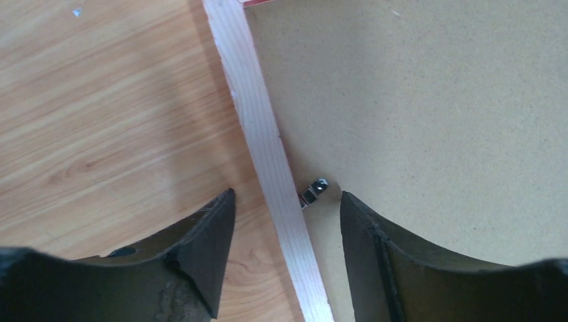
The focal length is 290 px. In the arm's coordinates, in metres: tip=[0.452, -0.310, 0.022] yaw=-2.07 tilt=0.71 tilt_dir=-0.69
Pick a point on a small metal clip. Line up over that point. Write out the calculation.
Small metal clip: pixel (308, 196)
Spot straight below the gripper: (286, 197)
Error right in the image ≈ 0.011 m
Error up in the image ≈ 0.000 m
Image right, in the arm's axes = (cos(yaw), sin(yaw)) = (cos(-2.07), sin(-2.07)) = (-0.479, -0.878)
Image up, in the arm's axes = (-sin(yaw), cos(yaw)) = (0.878, -0.479)
Move = error right * image right + error up * image up = 0.011 * (-0.479, -0.878) + 0.000 * (0.878, -0.479) = (-0.005, -0.010) m
Target = tip + move = (0.452, -0.310) + (-0.005, -0.010) = (0.447, -0.320) m
Length of the move = sqrt((-0.005)^2 + (-0.010)^2) = 0.011 m
Already lined up (within 0.02 m)? 0.011 < 0.02, so yes
